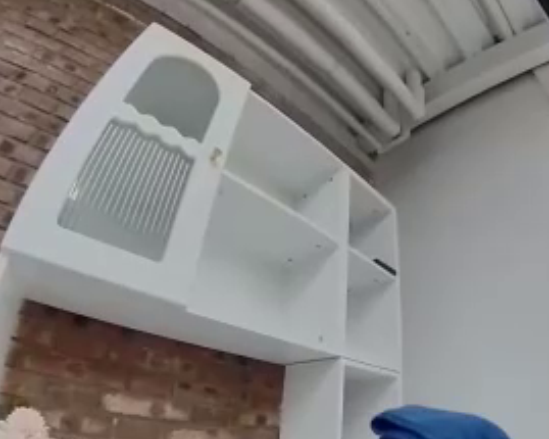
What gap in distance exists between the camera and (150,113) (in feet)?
2.108

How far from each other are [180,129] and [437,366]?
3.980ft

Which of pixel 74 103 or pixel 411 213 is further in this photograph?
pixel 411 213

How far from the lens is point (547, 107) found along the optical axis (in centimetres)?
118.3

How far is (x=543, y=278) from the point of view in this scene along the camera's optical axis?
0.880 metres

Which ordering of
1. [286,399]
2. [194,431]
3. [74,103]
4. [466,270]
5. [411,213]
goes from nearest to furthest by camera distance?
[194,431]
[286,399]
[74,103]
[466,270]
[411,213]

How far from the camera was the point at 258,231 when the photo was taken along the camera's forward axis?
0.875m

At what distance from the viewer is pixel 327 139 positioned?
1758 millimetres

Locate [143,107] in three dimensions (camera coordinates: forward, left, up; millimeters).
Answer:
(638, 265, 237)

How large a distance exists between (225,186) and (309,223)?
235mm

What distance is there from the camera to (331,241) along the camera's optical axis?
2.854ft

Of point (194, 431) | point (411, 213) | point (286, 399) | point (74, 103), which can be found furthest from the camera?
point (411, 213)

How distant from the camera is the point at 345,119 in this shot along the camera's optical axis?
1650mm

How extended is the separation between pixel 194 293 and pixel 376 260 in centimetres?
57.2

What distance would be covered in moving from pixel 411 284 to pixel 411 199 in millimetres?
512

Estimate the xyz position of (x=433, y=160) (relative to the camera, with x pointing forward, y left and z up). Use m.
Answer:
(1.624, -0.861, 0.365)

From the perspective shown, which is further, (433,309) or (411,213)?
(411,213)

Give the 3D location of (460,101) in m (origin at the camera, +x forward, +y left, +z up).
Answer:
(1.611, -1.013, 0.730)

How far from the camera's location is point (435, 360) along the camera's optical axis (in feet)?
3.491

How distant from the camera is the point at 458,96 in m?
1.600

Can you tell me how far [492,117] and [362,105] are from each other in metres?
0.692

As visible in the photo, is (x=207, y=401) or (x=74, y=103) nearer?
(x=207, y=401)

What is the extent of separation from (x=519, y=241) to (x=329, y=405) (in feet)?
3.327
